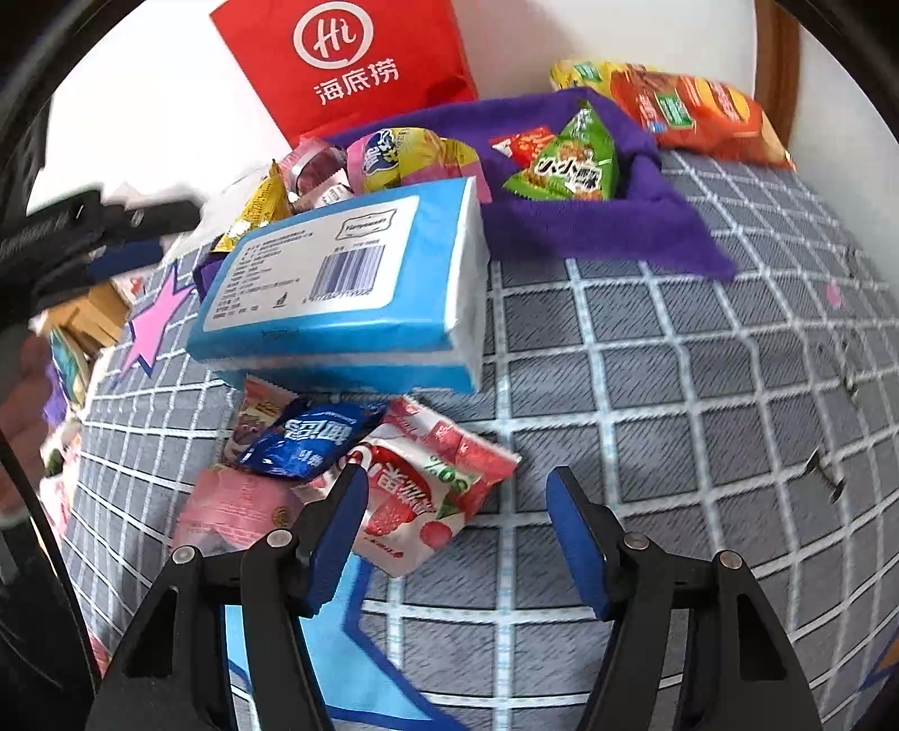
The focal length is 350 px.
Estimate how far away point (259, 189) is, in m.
0.20
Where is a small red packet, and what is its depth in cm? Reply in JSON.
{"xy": [522, 145], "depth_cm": 21.2}
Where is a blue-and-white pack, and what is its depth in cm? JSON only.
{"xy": [363, 293], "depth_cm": 11.9}
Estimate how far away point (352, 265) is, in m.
0.13
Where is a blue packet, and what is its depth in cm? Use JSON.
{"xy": [307, 440], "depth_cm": 12.5}
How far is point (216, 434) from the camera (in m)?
0.18
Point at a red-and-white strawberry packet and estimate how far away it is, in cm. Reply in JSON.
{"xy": [432, 473], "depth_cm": 12.3}
